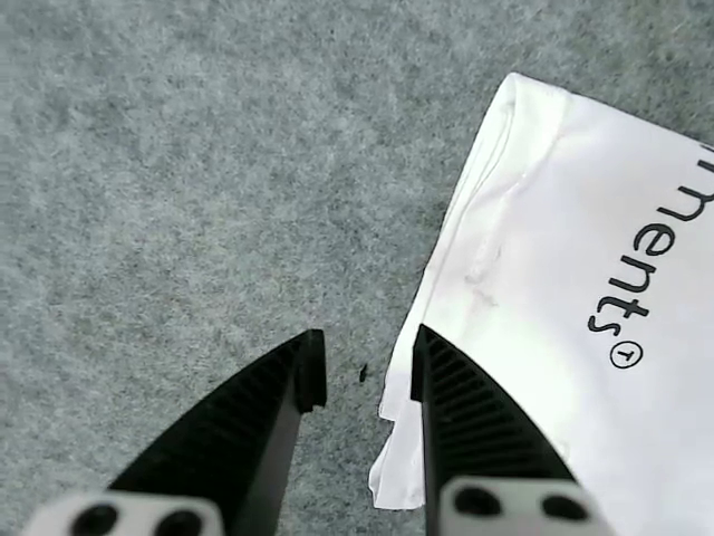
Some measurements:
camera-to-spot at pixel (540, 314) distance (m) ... 0.18
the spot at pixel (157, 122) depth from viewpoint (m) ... 0.16
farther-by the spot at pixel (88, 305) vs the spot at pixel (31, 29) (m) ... 0.03
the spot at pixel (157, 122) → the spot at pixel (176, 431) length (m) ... 0.11
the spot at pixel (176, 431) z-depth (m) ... 0.09
